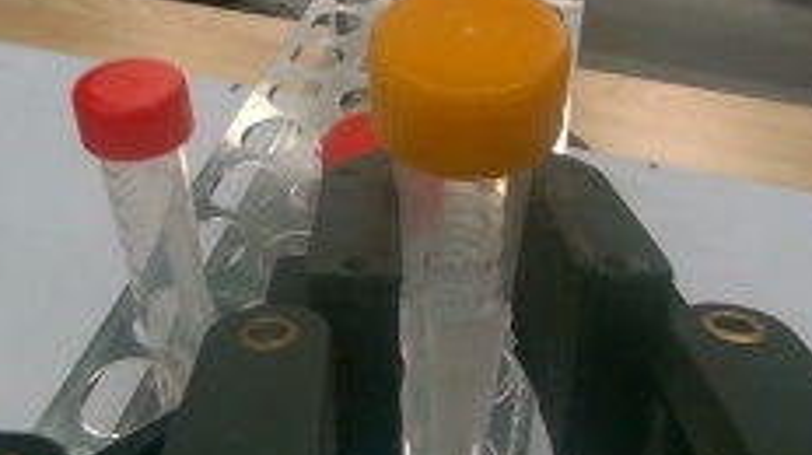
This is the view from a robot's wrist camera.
<question>Does the red cap at pixel (131, 99) stretch wider than 40 millimetres? Answer in JSON.</question>
<answer>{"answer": false}</answer>
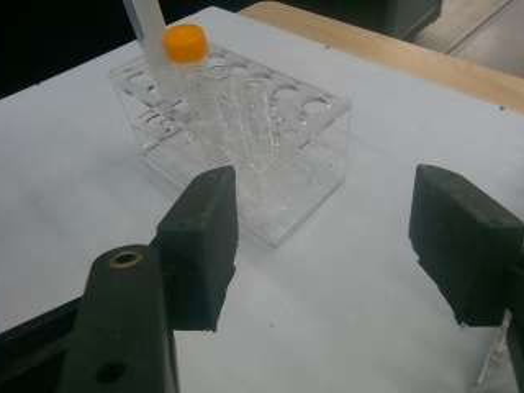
<question>Does the orange cap at pixel (185, 40) stretch wider than 37 millimetres? Answer in JSON.</question>
<answer>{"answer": false}</answer>
